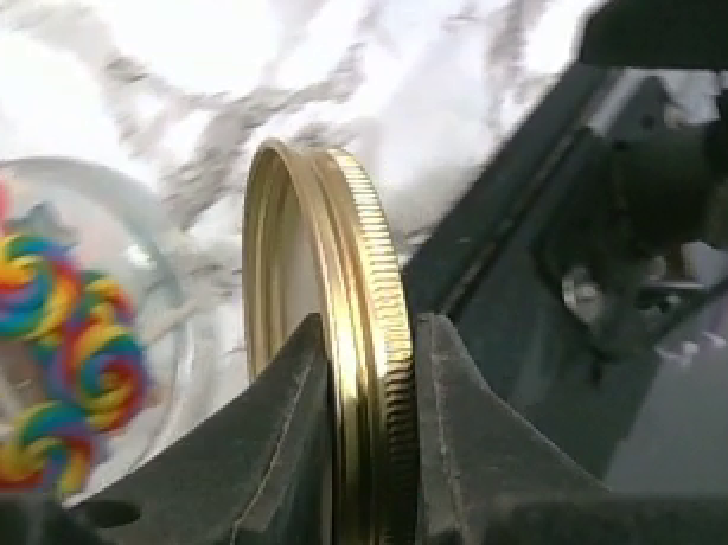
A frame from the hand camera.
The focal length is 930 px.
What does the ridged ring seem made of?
Shiny gold-coloured metal
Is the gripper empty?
No, it's holding something.
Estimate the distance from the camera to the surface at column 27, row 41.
about 0.281 meters
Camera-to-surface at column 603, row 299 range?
about 0.474 meters
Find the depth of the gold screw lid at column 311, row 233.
about 0.133 meters
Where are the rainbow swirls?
The rainbow swirls are in a clear, round glass-like container.
